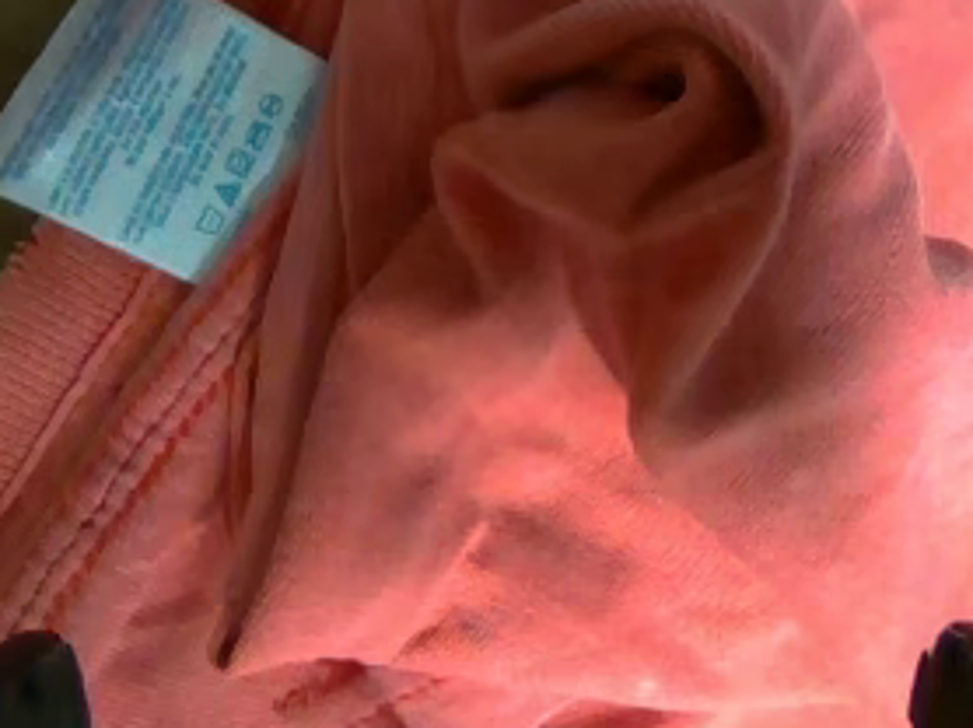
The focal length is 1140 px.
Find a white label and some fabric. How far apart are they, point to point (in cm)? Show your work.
White label: pixel (148, 138), depth ≈ 13.5 cm
Fabric: pixel (785, 323), depth ≈ 12.9 cm
Difference in the image plane ≈ 7.7 cm
Depth difference = 13.5 - 12.9 = 0.6 cm
Distance = √(difference in the image plane² + depth difference²) = √(7.7² + 0.6²) = 7.7 cm
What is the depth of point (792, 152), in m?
0.127
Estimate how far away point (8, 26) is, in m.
0.135
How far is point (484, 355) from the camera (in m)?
0.133
